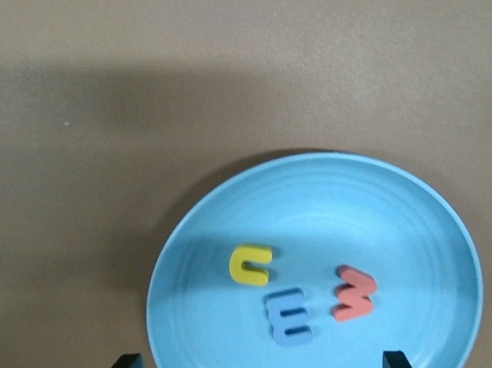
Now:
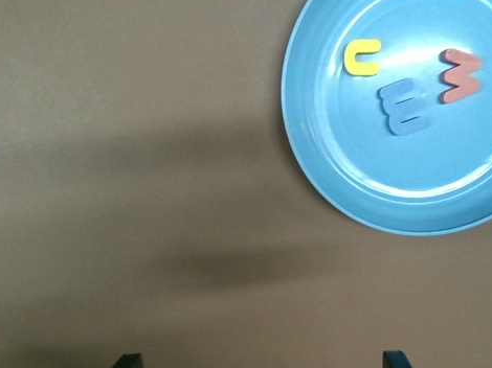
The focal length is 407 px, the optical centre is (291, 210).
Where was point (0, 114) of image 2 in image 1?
out of view
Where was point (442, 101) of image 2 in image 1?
[332, 316]
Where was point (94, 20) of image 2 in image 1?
out of view
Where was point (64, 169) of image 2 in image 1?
out of view
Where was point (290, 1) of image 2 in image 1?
[173, 188]
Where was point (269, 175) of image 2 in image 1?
hidden
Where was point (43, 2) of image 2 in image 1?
out of view
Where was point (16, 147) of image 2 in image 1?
out of view
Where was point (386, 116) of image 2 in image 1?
[270, 323]
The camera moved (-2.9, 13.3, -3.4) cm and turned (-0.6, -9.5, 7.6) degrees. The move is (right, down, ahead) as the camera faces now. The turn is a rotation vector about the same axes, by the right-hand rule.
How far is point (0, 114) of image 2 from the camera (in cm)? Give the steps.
Match in image 1: out of view, so can't triangulate
Estimated depth: about 29.7 cm
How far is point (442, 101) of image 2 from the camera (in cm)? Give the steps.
Match in image 1: (332, 316)
Lens distortion: small
Corrected for the turn = (332, 316) rotated by (0.6, 9.5, -7.6) degrees = (416, 304)
Shift in y = 304 - 101 = 203 px
Pixels from centre = 304 - 210 = 94 px
Depth = (focal length * move down - pixels from centre * move ahead) / shift = (407 * 13.3 - 94 * (-3.4)) / 203 = (5413.1 - (-319.6)) / 203 = 5732.7 / 203 = 28.2 cm
